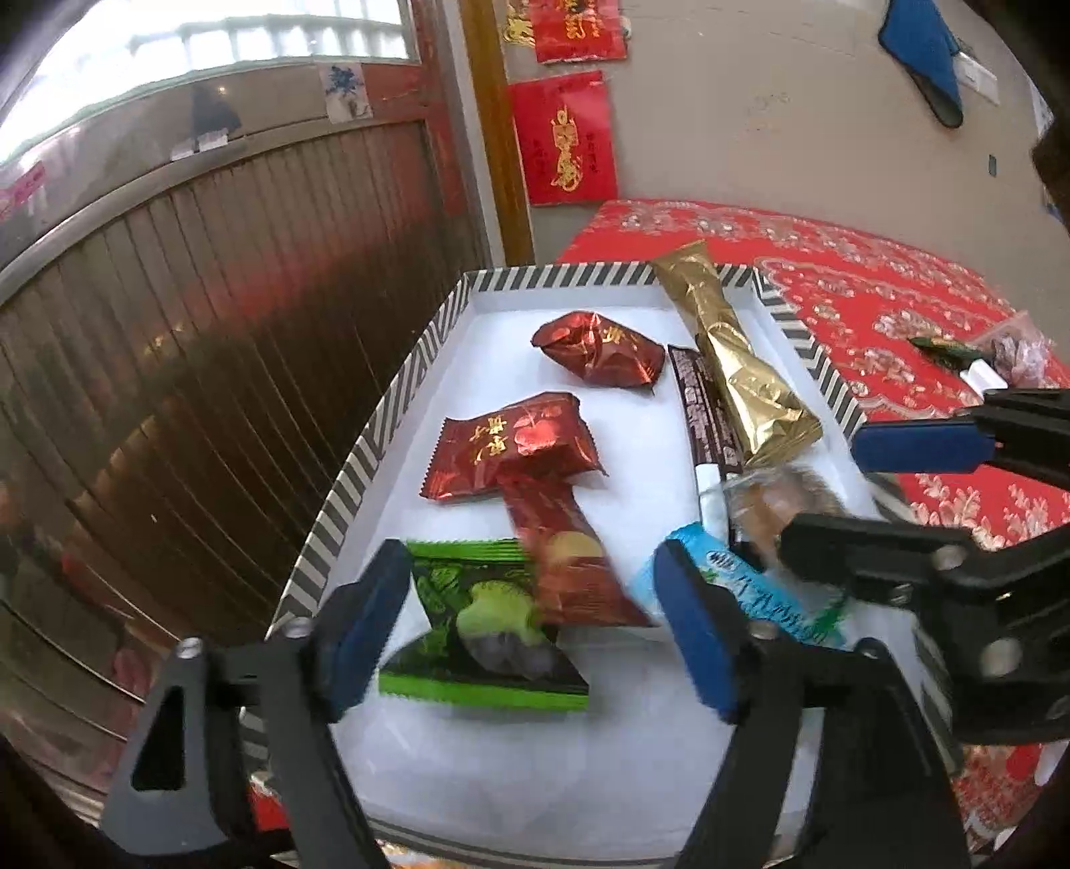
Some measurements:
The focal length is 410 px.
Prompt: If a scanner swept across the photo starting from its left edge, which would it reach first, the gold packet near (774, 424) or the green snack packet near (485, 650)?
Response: The green snack packet

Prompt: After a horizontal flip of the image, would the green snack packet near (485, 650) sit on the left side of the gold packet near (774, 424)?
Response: No

